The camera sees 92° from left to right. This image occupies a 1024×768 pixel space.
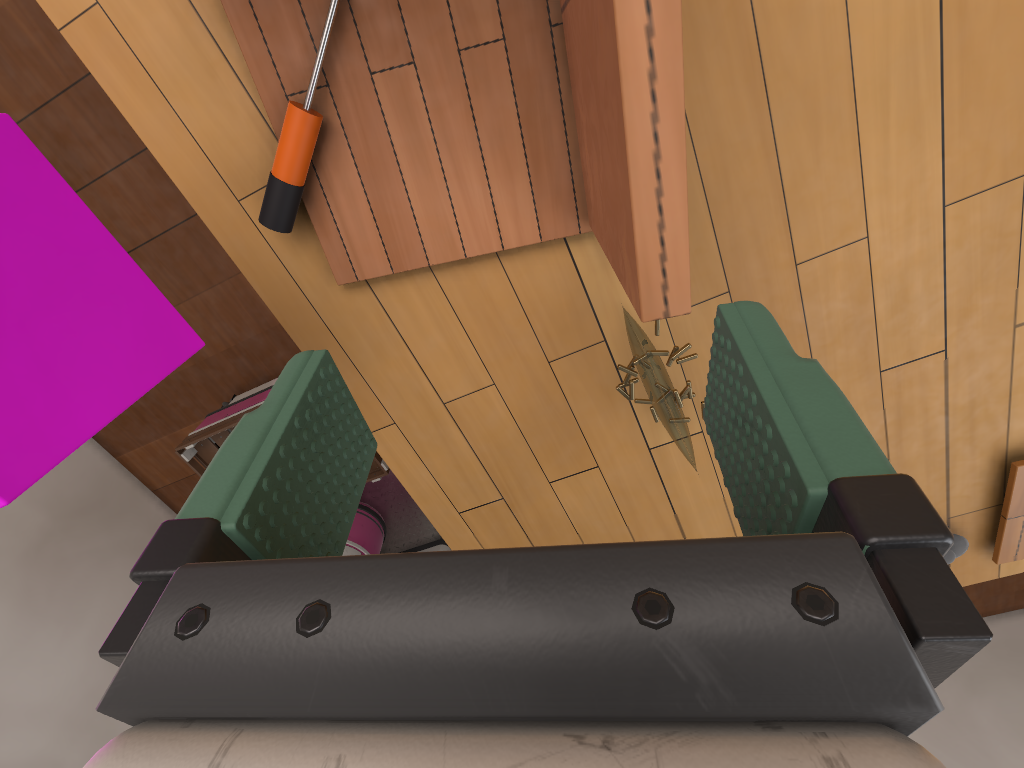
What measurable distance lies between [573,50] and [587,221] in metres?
0.193

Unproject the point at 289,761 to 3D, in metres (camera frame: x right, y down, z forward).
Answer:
(-0.024, 0.040, 0.052)

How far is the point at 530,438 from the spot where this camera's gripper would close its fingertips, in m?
0.688

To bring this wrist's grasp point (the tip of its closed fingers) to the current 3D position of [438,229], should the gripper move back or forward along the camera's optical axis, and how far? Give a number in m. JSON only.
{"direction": "forward", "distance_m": 0.492}

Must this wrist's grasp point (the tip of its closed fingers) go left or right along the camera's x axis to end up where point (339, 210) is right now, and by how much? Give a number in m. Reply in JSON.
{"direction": "left", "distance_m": 0.218}

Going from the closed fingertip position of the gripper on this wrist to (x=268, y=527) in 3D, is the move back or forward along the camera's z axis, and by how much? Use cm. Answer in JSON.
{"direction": "back", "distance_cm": 3.5}

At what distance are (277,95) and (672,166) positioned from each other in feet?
1.565

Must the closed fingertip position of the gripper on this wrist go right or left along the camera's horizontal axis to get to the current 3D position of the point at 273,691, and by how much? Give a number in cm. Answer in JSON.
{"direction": "left", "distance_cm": 3.1}

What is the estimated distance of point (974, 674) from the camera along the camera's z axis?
2.082 metres

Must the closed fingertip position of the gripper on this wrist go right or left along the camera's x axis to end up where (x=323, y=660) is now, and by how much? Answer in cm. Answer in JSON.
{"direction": "left", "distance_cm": 2.6}

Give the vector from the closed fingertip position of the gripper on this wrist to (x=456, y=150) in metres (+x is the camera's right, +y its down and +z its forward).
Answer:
(-0.068, -0.274, 0.446)

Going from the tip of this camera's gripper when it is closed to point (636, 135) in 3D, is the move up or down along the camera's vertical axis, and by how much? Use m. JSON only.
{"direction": "up", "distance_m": 0.149}

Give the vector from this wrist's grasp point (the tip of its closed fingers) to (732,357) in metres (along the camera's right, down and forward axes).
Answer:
(0.044, -0.006, -0.027)

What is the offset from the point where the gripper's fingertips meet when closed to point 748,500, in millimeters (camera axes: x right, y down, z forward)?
(45, 24, -31)

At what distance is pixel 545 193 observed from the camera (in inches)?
23.64

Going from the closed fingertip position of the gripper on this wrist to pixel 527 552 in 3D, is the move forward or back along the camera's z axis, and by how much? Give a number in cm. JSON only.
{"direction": "back", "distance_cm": 6.5}

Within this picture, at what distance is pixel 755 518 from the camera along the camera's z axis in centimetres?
9.9

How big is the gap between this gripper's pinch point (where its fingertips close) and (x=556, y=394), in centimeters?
64.1

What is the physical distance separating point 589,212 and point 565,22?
7.33 inches

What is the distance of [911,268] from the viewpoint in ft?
2.171
